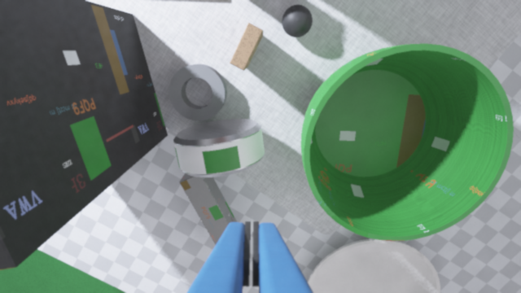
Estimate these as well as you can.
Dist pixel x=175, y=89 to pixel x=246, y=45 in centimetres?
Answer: ~10 cm.
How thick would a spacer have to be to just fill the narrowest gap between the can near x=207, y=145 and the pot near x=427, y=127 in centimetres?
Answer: ~4 cm.
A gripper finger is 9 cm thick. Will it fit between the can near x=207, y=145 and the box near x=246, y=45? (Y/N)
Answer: N.
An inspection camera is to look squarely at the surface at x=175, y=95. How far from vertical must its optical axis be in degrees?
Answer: ~0°.
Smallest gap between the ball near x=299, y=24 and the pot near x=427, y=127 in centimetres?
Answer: ~5 cm.
